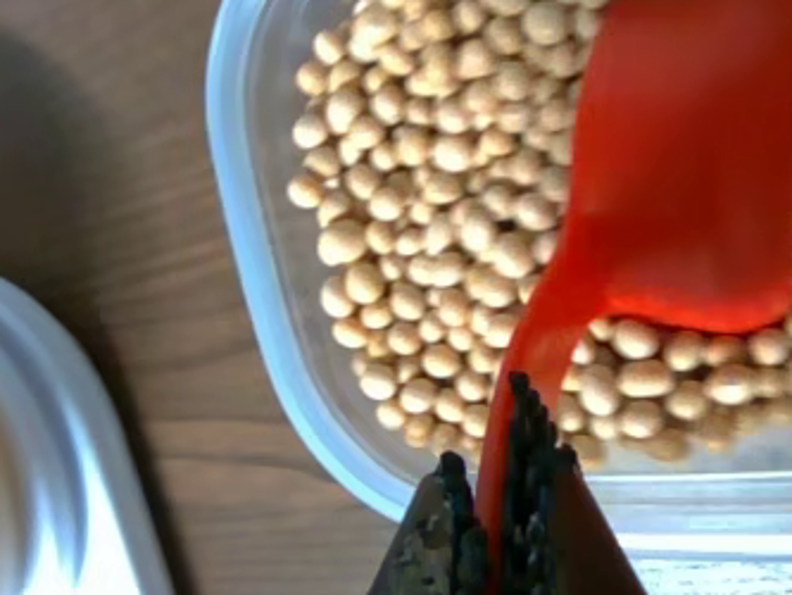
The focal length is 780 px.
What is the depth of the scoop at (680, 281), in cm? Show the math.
Physical size ≈ 3.6 cm
Opposite edges: (560, 246), (786, 312)
Size in the image = √((786 - 560)² + (312 - 246)²) = 235 px
Distance from the camera = focal length · physical size / size in the image = 780 · 3.6 / 235 = 11.9 cm
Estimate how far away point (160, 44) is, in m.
0.239
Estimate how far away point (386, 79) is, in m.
0.146
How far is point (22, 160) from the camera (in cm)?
27.6
